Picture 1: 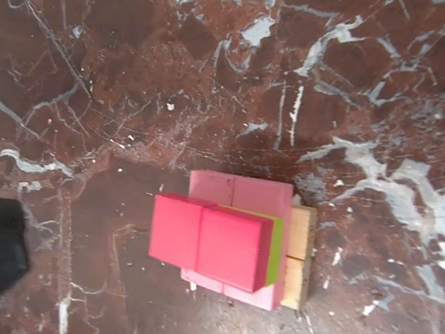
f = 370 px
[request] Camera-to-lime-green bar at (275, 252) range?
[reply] 18.8cm
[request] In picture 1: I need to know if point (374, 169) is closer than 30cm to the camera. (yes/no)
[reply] yes
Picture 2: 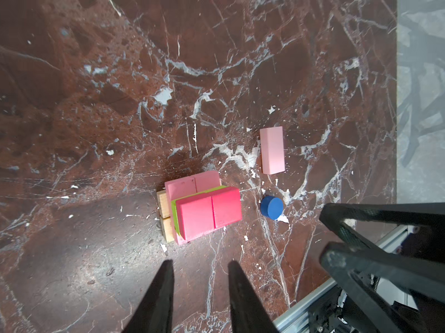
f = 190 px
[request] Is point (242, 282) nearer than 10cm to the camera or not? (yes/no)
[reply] yes
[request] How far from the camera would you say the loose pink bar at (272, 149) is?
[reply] 26.6cm
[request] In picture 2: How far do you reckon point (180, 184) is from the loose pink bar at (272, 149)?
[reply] 14.2cm
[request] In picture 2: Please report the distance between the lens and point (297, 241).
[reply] 33.0cm
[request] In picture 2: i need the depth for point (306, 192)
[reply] 33.5cm
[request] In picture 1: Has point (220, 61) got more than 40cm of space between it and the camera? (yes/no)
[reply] no
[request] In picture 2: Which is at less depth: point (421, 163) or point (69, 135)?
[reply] point (69, 135)
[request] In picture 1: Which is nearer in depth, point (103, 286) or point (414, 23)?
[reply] point (414, 23)
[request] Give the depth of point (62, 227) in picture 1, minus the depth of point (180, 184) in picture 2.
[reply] 14.0cm
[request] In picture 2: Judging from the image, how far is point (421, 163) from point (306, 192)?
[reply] 43.8cm
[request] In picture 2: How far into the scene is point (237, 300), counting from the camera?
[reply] 7.0cm
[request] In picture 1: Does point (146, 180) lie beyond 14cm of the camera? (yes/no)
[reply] yes
